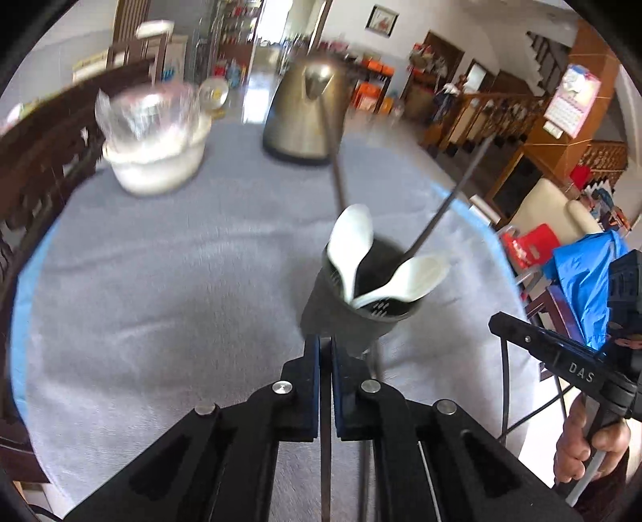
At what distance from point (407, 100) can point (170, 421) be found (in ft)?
16.84

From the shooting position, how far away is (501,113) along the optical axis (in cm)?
203.3

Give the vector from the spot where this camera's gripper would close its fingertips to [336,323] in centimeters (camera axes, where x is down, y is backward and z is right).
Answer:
(-0.5, -2.4, 1.0)

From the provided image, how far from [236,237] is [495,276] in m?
0.43

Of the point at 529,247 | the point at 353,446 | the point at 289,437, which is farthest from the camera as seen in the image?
the point at 529,247

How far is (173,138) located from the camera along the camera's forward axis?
23.8cm

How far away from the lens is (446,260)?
36.7cm

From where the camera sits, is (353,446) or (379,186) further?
(379,186)

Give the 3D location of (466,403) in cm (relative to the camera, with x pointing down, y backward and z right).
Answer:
(15.1, -22.5, 17.2)

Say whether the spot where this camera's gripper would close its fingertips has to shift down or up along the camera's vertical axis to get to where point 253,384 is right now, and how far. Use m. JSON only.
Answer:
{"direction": "down", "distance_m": 0.060}

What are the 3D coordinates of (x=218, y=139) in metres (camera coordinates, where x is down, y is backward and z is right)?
(-0.285, -0.427, -0.215)

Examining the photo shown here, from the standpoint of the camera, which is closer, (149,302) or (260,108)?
(149,302)

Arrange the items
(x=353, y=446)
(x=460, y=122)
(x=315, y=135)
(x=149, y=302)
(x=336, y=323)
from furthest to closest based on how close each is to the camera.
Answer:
(x=460, y=122) → (x=315, y=135) → (x=149, y=302) → (x=353, y=446) → (x=336, y=323)

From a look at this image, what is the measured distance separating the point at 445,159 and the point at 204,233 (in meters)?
2.94

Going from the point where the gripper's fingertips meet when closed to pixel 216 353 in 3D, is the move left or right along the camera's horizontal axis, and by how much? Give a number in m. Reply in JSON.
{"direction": "left", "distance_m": 0.093}

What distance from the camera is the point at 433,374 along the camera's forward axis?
9.45 inches

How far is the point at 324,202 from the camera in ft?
1.21

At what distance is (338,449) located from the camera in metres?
0.17

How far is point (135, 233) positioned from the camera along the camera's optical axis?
24.8cm

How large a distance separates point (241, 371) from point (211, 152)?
395 mm

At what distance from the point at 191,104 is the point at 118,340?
0.31 meters

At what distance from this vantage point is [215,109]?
5.854 ft

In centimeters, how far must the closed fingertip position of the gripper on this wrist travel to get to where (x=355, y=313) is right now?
3.0

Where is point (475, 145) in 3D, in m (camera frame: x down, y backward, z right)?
(-1.708, -2.419, 2.030)

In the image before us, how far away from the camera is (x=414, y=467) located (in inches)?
1.71

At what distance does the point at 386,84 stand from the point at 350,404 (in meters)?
4.21

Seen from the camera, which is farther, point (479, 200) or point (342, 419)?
point (479, 200)
